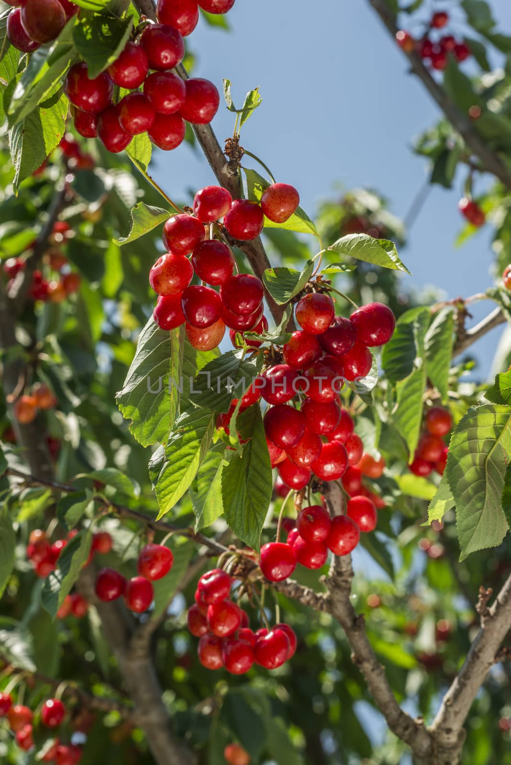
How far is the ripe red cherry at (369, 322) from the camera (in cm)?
116.2
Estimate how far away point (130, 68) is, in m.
1.103
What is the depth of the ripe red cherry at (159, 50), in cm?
110.7
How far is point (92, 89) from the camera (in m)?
1.109
